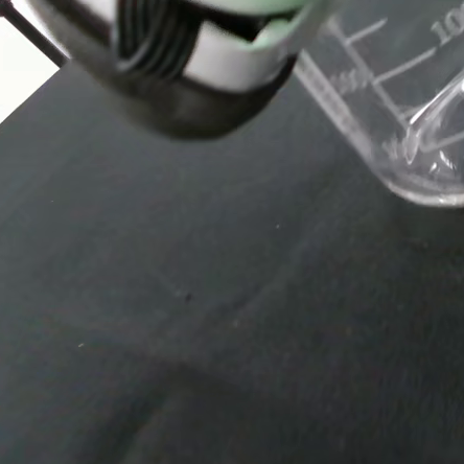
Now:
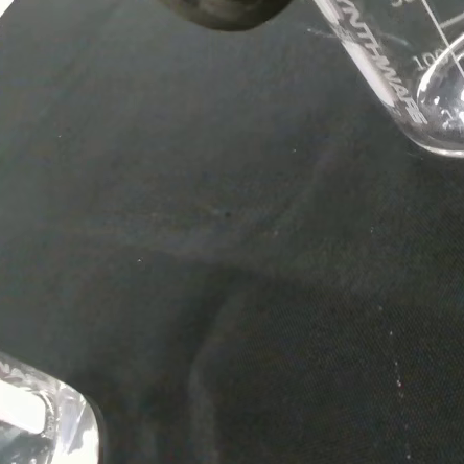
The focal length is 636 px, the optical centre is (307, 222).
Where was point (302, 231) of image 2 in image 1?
[266, 324]
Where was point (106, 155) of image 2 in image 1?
[85, 224]
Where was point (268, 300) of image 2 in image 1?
[207, 411]
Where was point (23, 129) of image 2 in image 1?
[20, 195]
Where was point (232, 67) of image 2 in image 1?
[232, 138]
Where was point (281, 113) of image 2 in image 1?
[271, 186]
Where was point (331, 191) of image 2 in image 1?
[309, 277]
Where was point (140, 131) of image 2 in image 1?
[125, 200]
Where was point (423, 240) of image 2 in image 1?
[412, 349]
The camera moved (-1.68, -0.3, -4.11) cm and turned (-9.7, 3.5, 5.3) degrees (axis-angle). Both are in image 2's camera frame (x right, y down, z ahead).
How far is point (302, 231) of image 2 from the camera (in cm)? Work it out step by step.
Same point in image 1: (266, 324)
Lens distortion: small
Without the rotation = (266, 324) rotated by (9.7, -3.5, -5.3) degrees = (232, 221)
Parallax in x = 232 - 302 = -70 px
Pixels from centre = 232 - 307 = -75 px
Depth = (focal length · move right - pixels from centre · move ahead) / parallax = (636 · (-1.68) - (-75) · (-4.11)) / (-70) = (-1068.48 - 308.25) / (-70) = -1376.73 / (-70) = 19.7 cm
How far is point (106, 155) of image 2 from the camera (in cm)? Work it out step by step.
Same point in image 1: (85, 224)
Lens distortion: small
Without the rotation = (85, 224) rotated by (9.7, -3.5, -5.3) degrees = (34, 137)
Parallax in x = 34 - 106 = -72 px
Pixels from centre = 34 - 307 = -273 px
Depth = (focal length · move right - pixels from centre · move ahead) / parallax = (636 · (-1.68) - (-273) · (-4.11)) / (-72) = (-1068.48 - 1122.03) / (-72) = -2190.51 / (-72) = 30.4 cm
